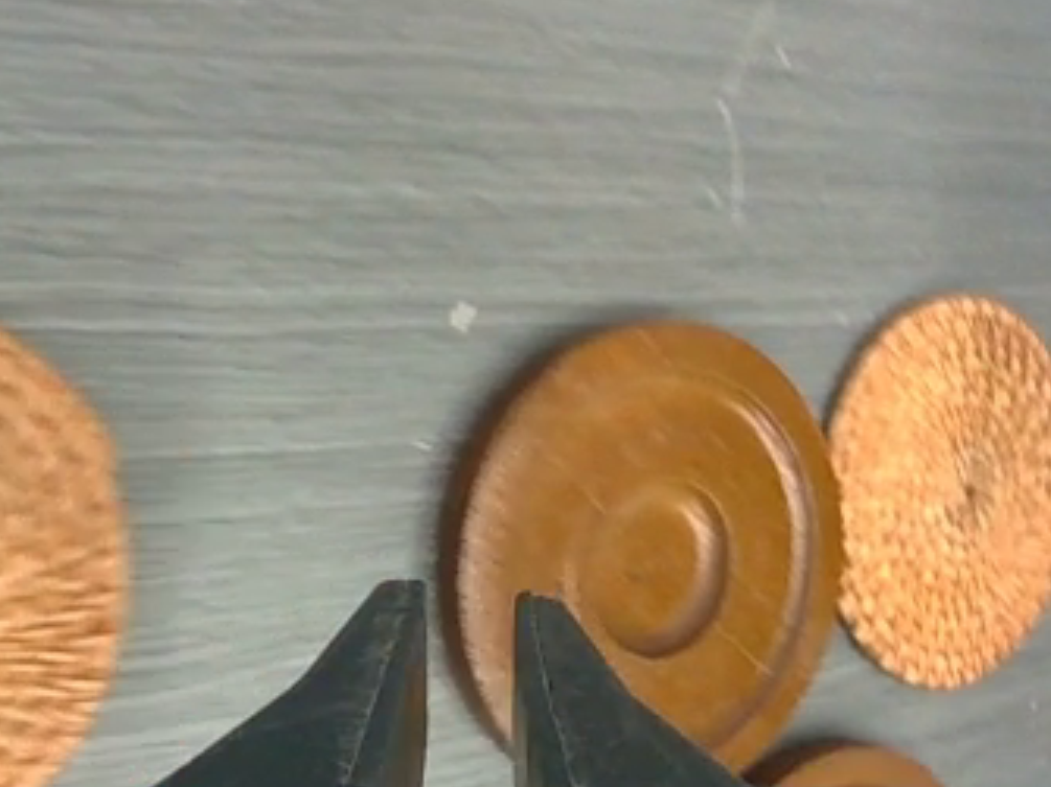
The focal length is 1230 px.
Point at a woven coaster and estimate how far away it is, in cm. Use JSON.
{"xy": [958, 434], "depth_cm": 33.2}
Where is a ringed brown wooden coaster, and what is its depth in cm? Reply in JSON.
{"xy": [650, 487], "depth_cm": 27.4}
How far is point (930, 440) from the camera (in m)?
0.33
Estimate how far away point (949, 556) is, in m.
0.33
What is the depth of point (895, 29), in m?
0.32
